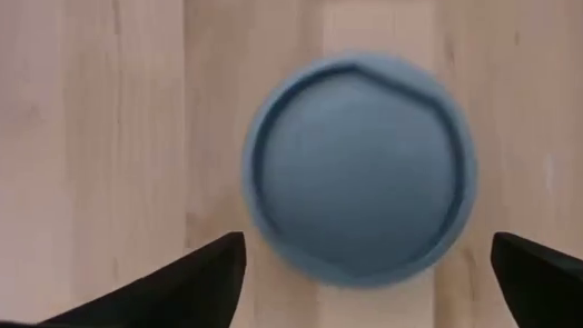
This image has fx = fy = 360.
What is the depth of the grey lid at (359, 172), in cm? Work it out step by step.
Actual size ≈ 6.6 cm
Edge pixels: (359, 55), (359, 285)
Size in the image = 285 - 55 = 230 px
Depth = focal length * actual size / size in the image = 360 * 6.6 / 230 = 10.3 cm
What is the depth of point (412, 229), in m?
0.104
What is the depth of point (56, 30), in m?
0.134
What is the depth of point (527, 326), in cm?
9.1
